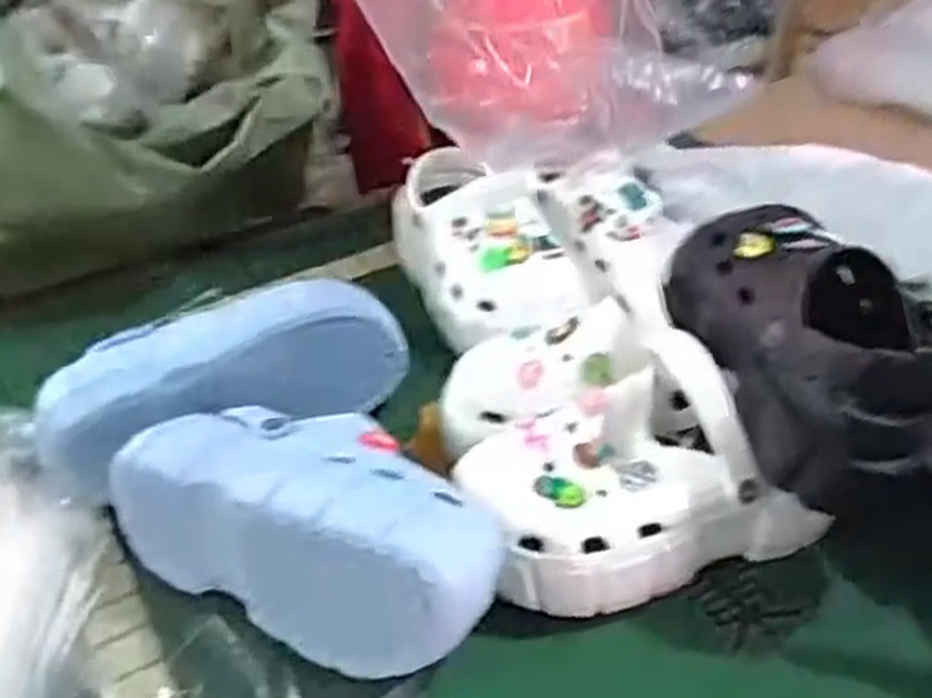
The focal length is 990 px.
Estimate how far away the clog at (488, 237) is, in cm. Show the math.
Opposite edges: (427, 152), (522, 329)
Actual size ≈ 16.8 cm
Size in pixels = √((522 − 427)² + (329 − 152)²) = 201 px
Distance = focal length × actual size / size in pixels = 990 × 16.8 / 201 = 82.7 cm
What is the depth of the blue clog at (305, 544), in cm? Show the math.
Opposite edges: (135, 435), (481, 619)
Actual size ≈ 23.6 cm
Size in pixels = √((481 − 135)² + (619 − 435)²) = 392 px
Distance = focal length × actual size / size in pixels = 990 × 23.6 / 392 = 59.6 cm
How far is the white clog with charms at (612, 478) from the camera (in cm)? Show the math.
Opposite edges: (497, 594), (749, 448)
Actual size ≈ 17.7 cm
Size in pixels = √((749 − 497)² + (594 − 448)²) = 291 px
Distance = focal length × actual size / size in pixels = 990 × 17.7 / 291 = 60.2 cm
